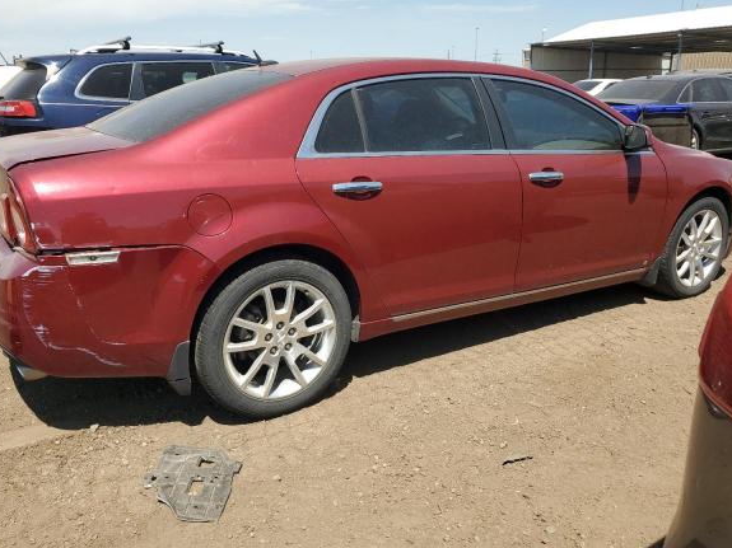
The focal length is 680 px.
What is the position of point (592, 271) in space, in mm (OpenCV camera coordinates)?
(1367, -16, 4162)

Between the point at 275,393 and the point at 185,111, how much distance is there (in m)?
1.38

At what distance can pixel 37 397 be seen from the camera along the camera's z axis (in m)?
3.33

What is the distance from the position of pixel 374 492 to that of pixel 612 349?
1966mm

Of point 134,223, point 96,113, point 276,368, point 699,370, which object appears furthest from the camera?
point 96,113

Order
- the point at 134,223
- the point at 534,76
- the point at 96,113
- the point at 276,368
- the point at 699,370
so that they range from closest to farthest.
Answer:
the point at 699,370, the point at 134,223, the point at 276,368, the point at 534,76, the point at 96,113

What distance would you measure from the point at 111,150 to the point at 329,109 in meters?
0.99

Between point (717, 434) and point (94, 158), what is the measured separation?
240cm

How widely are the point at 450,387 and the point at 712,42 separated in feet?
116

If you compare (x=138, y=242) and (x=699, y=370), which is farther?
(x=138, y=242)

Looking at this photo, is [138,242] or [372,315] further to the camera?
[372,315]

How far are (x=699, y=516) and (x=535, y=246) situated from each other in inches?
97.1

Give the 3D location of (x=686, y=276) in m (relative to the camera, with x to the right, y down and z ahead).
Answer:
(2.21, 0.02, 4.78)

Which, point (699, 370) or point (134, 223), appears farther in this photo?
point (134, 223)

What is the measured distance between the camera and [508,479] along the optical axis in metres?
2.76

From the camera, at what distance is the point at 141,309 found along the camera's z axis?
9.01ft

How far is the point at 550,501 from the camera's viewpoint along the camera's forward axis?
2.64 meters

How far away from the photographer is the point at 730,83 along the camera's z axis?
11849mm

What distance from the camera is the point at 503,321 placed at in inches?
173

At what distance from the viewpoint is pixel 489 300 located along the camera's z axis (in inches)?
148

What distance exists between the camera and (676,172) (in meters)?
4.39

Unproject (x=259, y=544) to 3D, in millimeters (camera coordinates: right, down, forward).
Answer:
(-371, 940, 2378)

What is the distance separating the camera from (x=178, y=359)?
2873mm
